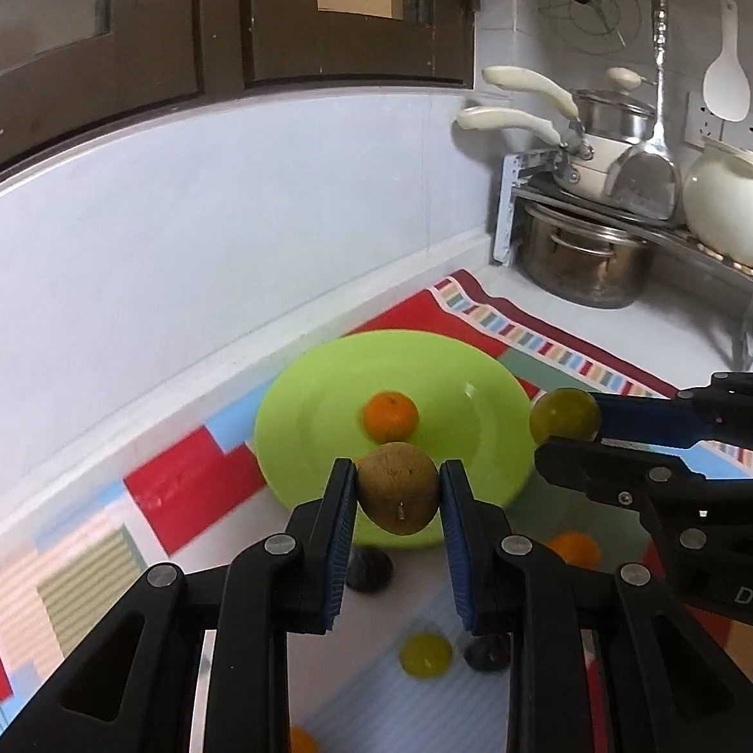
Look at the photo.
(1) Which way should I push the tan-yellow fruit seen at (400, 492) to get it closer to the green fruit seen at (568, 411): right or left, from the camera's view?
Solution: right
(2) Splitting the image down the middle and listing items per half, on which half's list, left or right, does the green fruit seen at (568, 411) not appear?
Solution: left
